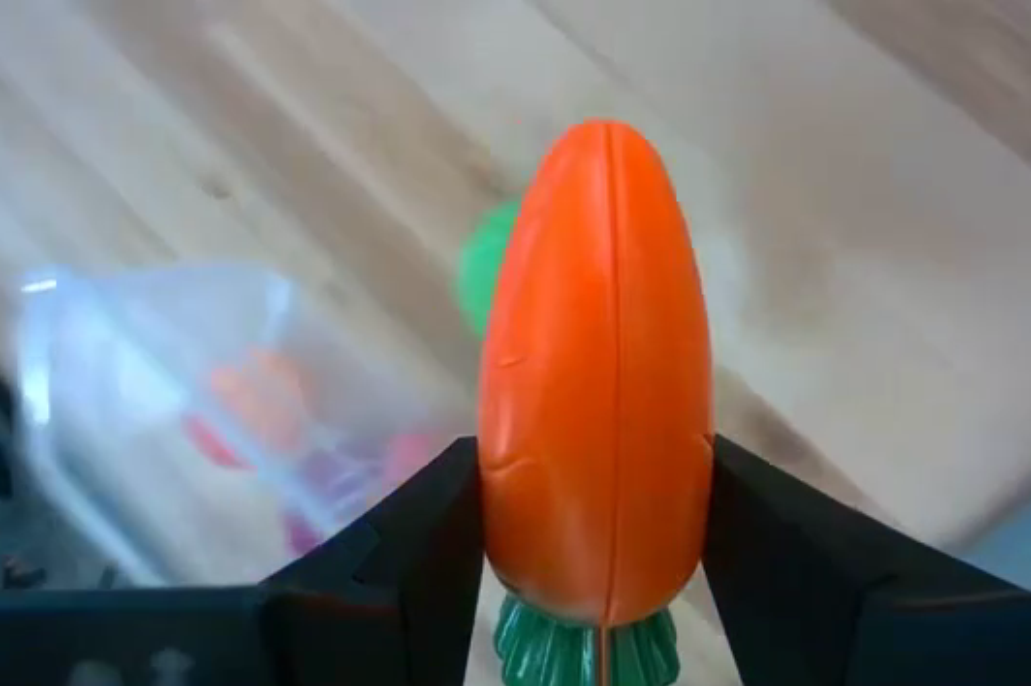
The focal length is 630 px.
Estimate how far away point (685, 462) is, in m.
0.085
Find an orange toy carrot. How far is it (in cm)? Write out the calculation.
Position in the image: (595, 349)
Edges: (481, 408), (708, 408)
Apparent span = 708 − 481 = 227 px
True span ≈ 3.2 cm
Distance = focal length × true span / apparent span = 630 × 3.2 / 227 = 8.9 cm
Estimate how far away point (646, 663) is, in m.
0.094
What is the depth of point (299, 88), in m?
0.235
